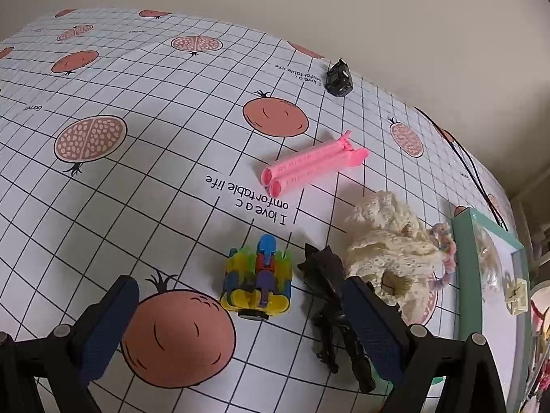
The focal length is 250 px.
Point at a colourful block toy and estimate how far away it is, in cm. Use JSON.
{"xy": [258, 279], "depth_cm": 12.1}
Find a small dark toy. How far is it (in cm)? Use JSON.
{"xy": [321, 268], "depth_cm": 14.1}
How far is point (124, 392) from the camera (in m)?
0.108
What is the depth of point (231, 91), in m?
0.251
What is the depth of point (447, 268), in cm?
15.3
